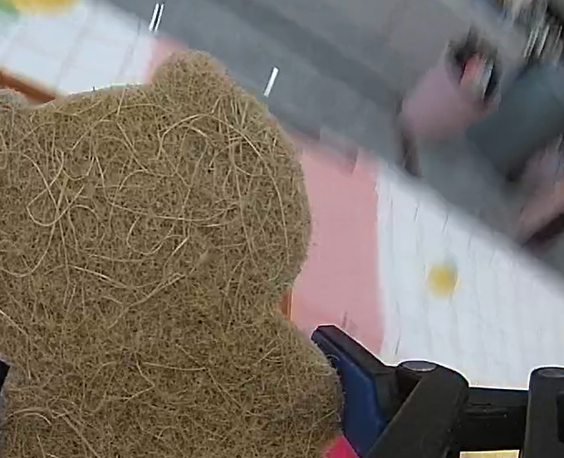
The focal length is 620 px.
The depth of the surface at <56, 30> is 50.1 centimetres.
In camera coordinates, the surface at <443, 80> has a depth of 157.0 centimetres.
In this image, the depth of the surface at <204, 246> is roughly 11.1 centimetres.
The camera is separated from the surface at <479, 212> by 174.3 centimetres.
